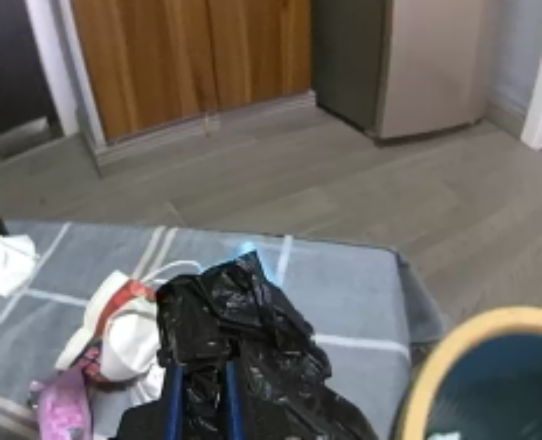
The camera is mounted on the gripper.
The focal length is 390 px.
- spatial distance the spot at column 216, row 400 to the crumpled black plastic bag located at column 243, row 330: 3.5 centimeters
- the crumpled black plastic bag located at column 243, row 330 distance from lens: 14.8 centimeters
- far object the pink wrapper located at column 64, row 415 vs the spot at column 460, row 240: the spot at column 460, row 240
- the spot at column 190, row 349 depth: 13.2 centimeters
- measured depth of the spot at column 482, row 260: 69.8 centimeters
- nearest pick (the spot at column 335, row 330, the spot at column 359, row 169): the spot at column 335, row 330
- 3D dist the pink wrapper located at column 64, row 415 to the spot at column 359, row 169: 82.9 centimeters
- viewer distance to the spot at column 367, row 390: 25.5 centimeters
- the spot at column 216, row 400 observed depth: 11.8 centimeters
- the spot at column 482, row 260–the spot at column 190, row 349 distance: 73.0 centimeters
